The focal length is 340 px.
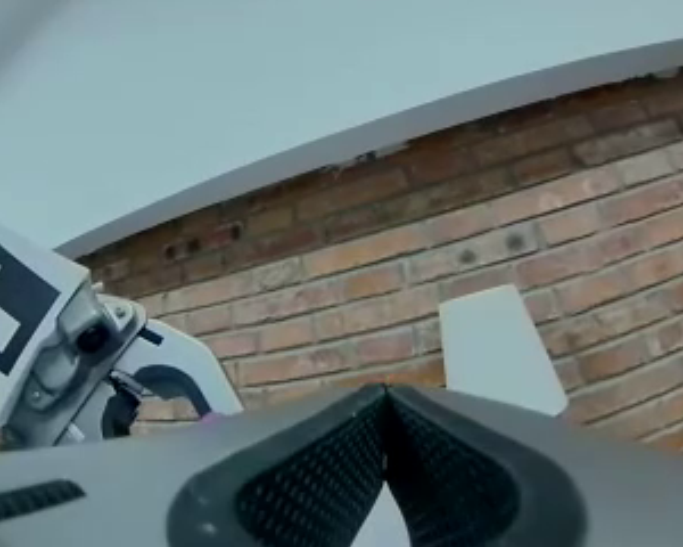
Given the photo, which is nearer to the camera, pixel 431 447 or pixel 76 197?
pixel 431 447

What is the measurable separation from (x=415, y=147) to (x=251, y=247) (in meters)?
0.392

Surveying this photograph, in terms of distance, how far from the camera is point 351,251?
0.640 m

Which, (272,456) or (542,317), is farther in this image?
(542,317)

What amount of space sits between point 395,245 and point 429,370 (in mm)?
226

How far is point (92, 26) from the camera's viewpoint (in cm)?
93.5

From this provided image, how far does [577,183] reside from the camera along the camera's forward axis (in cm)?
50.7

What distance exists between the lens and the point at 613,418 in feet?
1.483

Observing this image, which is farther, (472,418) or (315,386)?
(315,386)

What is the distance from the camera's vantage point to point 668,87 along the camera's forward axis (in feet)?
1.447

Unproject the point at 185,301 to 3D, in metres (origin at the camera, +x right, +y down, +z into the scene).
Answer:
(-0.352, 0.070, 0.765)

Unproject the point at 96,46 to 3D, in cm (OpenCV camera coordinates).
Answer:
(-83.9, -70.6, 88.0)

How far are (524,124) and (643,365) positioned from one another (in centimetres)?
47.7

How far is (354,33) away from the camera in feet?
1.761

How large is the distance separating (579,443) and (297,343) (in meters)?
0.614

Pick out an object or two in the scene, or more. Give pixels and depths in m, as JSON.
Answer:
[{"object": "brick wall", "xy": [649, 215], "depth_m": 0.456}]

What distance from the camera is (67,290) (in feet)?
0.518

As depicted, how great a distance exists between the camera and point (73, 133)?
81.7 centimetres
